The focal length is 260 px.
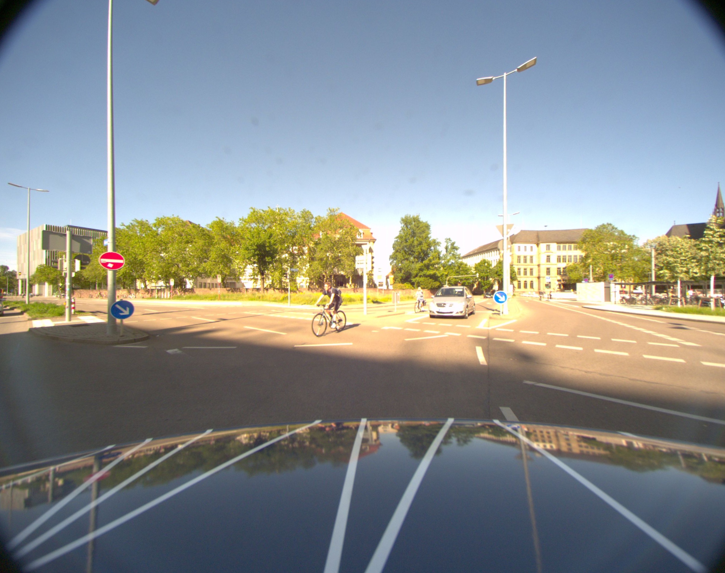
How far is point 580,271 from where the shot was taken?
75336 mm

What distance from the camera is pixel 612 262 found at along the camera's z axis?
69.4 meters

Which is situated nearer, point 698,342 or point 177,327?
point 698,342

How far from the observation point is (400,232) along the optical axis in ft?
221

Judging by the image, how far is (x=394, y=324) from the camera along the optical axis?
11.2 m

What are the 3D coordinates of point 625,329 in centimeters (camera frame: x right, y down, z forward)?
(990, 160, 958)

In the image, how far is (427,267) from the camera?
209 ft

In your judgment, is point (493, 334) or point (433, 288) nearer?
point (493, 334)

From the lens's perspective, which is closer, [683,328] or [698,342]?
[698,342]

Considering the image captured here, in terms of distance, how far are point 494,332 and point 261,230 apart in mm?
36565

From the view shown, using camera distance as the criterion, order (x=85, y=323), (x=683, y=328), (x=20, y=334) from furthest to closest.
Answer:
(x=85, y=323)
(x=20, y=334)
(x=683, y=328)

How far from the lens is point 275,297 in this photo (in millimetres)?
30489

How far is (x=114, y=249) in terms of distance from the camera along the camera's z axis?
5789 centimetres

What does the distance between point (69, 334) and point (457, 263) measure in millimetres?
64382

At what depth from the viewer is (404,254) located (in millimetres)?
70573

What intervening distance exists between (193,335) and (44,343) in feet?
14.7

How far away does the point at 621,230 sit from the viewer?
70.0m

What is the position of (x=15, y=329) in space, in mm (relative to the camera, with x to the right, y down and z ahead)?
(-15832, 1953, 11837)

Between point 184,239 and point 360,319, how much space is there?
195 feet

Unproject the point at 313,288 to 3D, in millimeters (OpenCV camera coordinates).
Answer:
(-10295, 482, 54441)

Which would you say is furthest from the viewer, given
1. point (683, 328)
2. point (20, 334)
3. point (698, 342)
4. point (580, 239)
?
point (580, 239)

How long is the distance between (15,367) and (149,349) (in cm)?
236

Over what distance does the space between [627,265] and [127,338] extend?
321 feet
